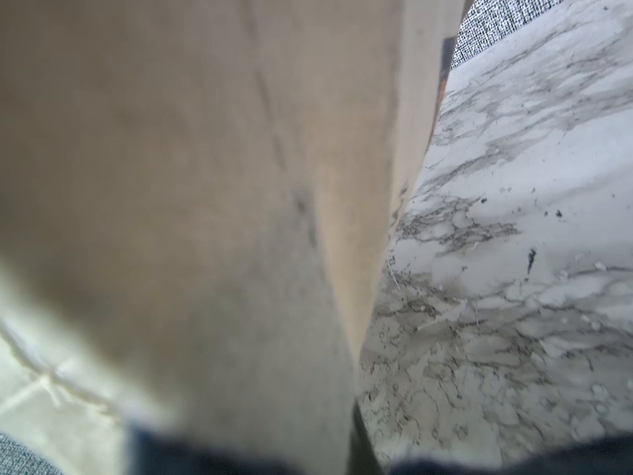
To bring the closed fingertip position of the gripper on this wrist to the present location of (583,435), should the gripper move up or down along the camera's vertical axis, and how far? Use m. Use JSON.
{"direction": "down", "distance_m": 0.044}

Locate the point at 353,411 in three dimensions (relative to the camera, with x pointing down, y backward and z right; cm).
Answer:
(4.4, -7.3, 1.0)

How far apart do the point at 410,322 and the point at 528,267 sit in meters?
0.10

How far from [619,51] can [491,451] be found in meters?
0.32

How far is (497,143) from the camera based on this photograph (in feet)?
0.89

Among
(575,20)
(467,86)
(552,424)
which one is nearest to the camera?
(552,424)

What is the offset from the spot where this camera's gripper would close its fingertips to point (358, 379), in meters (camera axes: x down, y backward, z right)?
(0.078, -0.160, 0.034)

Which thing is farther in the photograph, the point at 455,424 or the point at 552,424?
the point at 455,424

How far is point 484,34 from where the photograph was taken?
0.38 meters

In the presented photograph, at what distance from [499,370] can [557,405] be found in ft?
0.10

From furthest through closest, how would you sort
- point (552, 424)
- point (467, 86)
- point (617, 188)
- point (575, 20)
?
point (467, 86), point (575, 20), point (617, 188), point (552, 424)

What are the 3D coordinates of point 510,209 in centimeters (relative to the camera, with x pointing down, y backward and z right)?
(-2.2, -22.0, 16.9)

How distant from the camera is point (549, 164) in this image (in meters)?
0.21

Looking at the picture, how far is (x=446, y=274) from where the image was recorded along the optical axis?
23.8 cm

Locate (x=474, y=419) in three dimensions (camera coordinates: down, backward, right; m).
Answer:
(0.109, -0.168, 0.102)

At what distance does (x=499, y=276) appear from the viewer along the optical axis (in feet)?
0.66

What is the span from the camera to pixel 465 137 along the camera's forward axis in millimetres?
317

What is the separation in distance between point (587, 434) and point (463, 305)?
0.310 ft

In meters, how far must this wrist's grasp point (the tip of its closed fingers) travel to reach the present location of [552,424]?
0.14

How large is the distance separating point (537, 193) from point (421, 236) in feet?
0.36

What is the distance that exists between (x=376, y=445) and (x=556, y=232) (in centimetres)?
20.3

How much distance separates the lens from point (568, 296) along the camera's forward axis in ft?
0.53

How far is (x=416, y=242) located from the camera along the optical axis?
0.29 metres

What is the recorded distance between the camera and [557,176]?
0.20 meters

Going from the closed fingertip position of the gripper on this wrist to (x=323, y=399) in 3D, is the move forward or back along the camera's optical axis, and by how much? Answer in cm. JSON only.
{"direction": "back", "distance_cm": 3.6}

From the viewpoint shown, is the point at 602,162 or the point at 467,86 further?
the point at 467,86

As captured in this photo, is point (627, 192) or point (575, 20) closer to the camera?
point (627, 192)
